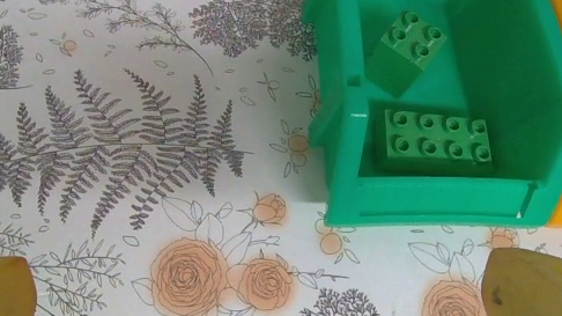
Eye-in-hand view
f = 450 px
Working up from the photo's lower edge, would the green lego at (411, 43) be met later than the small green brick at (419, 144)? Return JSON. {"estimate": "yes"}
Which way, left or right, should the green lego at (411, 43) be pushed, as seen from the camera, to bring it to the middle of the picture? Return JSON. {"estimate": "left"}
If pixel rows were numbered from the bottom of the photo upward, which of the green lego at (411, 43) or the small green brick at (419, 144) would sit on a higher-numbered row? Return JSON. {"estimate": "the green lego"}
